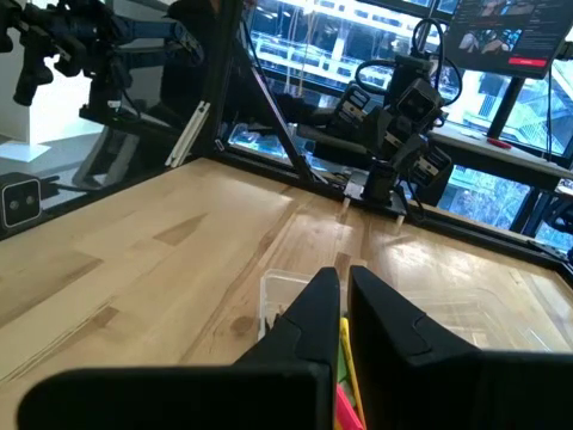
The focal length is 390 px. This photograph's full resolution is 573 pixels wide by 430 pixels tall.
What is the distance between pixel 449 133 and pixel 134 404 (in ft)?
4.01

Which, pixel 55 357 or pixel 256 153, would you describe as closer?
pixel 55 357

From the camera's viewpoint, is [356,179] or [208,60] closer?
[208,60]

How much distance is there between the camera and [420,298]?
1.613ft

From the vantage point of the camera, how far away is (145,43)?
0.81m

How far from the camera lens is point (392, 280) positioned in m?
0.52

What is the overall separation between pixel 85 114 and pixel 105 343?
0.68 metres

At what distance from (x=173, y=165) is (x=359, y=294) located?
0.66 metres

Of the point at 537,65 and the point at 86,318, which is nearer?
the point at 86,318

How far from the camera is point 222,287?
40.7cm

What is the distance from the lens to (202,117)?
74.5 cm

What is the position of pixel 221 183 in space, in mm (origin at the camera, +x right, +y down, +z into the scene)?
(-113, -55, 687)

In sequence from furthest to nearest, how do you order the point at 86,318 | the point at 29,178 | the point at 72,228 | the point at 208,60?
1. the point at 208,60
2. the point at 72,228
3. the point at 29,178
4. the point at 86,318

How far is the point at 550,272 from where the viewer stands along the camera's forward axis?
692 mm

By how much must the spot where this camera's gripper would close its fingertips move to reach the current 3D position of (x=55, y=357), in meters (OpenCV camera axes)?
(-0.180, 0.082, 0.172)

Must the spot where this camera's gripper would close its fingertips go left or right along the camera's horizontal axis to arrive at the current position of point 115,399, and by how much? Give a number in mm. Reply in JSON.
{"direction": "left", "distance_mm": 31}

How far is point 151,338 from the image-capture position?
1.043 ft

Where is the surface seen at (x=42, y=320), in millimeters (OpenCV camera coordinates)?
(-191, 83, 308)

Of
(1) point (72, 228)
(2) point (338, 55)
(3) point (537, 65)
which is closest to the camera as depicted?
(1) point (72, 228)

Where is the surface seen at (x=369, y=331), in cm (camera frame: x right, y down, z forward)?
(1.6, 2.3, 7.5)

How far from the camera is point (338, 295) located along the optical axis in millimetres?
87

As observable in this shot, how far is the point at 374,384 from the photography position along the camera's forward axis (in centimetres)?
7.3

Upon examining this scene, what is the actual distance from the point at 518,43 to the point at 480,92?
2408mm

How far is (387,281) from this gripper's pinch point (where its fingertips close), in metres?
0.42

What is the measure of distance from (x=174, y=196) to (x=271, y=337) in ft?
1.80

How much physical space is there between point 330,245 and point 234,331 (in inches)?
9.88

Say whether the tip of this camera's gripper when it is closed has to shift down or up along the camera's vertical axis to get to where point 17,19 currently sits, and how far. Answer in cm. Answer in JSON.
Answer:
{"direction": "up", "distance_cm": 28.5}
